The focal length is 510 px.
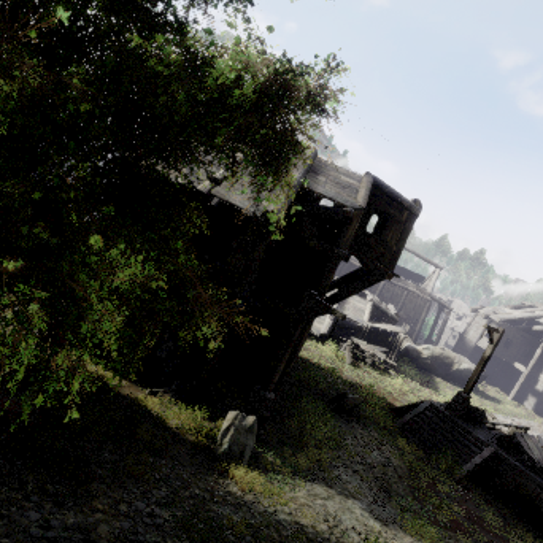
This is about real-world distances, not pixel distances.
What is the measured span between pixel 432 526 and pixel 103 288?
1559 cm

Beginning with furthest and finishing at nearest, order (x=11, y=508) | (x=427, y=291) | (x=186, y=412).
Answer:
(x=427, y=291) > (x=186, y=412) > (x=11, y=508)

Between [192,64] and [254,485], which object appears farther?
[254,485]

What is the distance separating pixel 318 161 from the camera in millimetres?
19984

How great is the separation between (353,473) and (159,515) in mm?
9033

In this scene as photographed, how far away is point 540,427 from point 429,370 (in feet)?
36.4

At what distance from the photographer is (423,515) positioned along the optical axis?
1703cm

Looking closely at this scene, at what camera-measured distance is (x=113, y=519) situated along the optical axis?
946 cm

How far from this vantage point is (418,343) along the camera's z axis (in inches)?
2102

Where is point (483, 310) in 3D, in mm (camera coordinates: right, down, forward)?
(20652, 3973, 50461)

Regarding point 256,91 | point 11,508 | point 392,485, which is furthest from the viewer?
point 392,485

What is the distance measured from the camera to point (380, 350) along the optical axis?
3497 centimetres

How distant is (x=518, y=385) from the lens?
44964mm

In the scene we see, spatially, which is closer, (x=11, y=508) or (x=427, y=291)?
(x=11, y=508)

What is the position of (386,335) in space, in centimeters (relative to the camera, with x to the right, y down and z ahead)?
(860, 497, 3850)

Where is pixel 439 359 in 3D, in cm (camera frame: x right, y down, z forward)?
(1336, 721, 4110)

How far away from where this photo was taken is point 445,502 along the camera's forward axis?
18.4 meters

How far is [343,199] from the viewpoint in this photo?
18.2 metres

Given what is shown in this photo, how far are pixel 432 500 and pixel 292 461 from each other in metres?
6.14

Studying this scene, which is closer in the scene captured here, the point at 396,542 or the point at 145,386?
the point at 396,542

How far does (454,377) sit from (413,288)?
10893 millimetres

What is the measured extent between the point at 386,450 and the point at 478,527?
435cm

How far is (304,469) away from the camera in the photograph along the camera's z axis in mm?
15749
